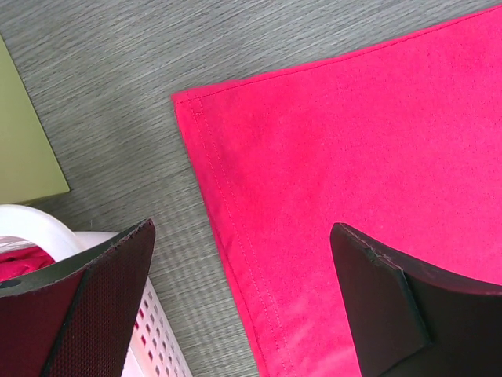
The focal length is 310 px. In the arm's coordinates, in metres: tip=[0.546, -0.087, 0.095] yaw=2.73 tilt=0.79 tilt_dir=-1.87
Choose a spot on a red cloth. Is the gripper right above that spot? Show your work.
Red cloth: pixel (377, 139)
Where the gripper would land: (257, 205)
Gap right in the image ≈ 0.083 m
Gap up in the image ≈ 0.047 m
Image right, in the arm's axes = (cos(yaw), sin(yaw)) = (cos(2.73), sin(2.73)) = (-0.916, 0.400)
Image up, in the arm's axes = (-sin(yaw), cos(yaw)) = (-0.400, -0.916)
Move = gap right × image right + gap up × image up = 0.083 × (-0.916, 0.400) + 0.047 × (-0.400, -0.916) = (-0.095, -0.010) m
Target = tip + move = (0.546, -0.087) + (-0.095, -0.010) = (0.451, -0.097) m
Distance to move = √((-0.095)² + (-0.010)²) = 0.096 m
Lined up (within 0.02 m)? 0.096 ≥ 0.02, so no
